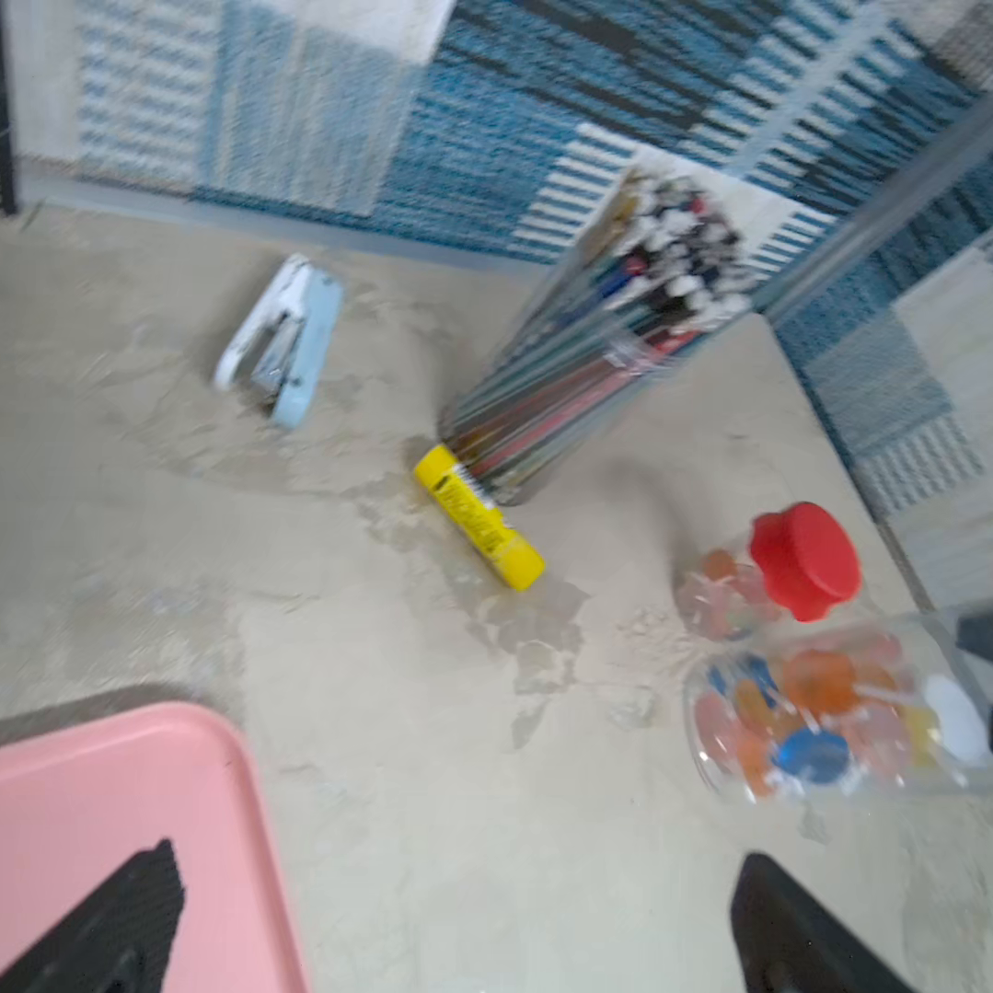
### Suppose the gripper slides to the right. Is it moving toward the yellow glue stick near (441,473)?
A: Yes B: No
B

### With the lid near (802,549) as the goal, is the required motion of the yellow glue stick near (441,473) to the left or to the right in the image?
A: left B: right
B

